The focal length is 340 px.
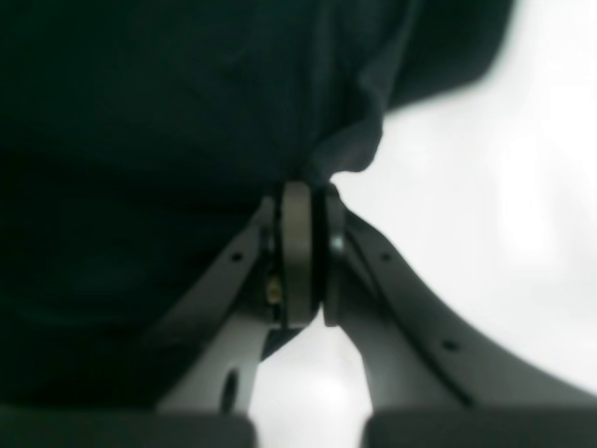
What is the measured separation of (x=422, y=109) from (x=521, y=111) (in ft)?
0.131

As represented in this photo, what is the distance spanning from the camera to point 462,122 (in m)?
0.144

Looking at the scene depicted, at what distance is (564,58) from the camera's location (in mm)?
135

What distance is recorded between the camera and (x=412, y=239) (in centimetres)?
14.4

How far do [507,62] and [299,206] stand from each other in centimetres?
11.8

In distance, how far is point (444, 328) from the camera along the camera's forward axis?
2.32 inches

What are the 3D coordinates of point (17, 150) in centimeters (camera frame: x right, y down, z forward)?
(-14.1, -3.7, 17.6)

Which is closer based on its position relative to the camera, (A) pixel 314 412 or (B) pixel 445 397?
(B) pixel 445 397

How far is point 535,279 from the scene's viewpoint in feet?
0.414

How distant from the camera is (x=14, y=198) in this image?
17.6 centimetres

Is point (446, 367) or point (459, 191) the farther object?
point (459, 191)

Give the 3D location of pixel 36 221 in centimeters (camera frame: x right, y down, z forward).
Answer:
(-13.2, -0.1, 17.6)

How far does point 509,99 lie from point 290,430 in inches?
6.71

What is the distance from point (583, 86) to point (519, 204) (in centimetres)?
5.5

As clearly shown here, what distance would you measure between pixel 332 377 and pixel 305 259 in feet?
0.252

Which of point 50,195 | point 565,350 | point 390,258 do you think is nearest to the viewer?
point 390,258

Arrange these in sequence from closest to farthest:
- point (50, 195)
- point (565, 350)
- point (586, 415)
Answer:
point (586, 415), point (565, 350), point (50, 195)

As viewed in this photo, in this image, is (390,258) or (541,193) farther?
(541,193)

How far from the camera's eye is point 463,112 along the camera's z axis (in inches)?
5.69

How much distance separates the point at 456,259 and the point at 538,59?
0.092m

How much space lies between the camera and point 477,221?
5.37 inches

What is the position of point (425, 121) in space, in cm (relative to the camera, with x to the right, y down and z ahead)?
(5.6, -4.5, 14.8)

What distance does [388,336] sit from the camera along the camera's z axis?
66 mm
